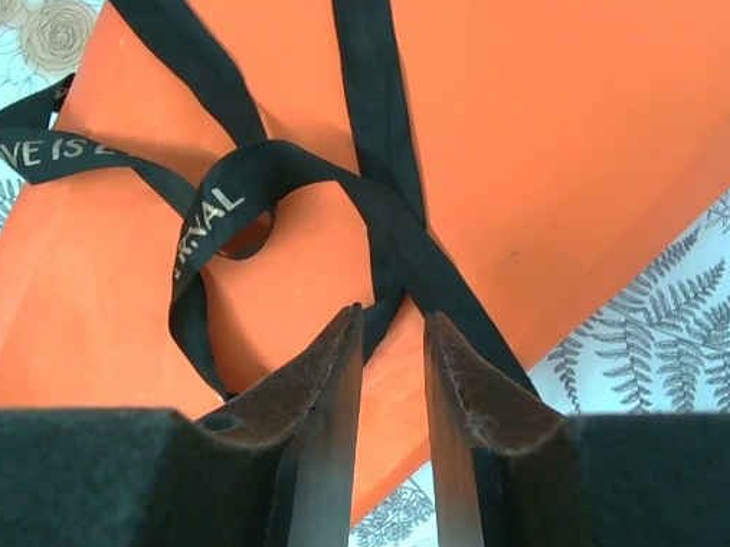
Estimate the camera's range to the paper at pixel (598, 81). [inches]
8.3 inches or so.
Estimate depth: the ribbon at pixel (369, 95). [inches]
Its depth is about 8.9 inches.
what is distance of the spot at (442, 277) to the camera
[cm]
I'd say 21.8 centimeters.
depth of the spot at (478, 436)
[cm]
Its depth is about 6.8 centimeters.
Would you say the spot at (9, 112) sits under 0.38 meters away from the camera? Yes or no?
Yes
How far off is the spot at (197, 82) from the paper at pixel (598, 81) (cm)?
I get 15.9 centimeters.
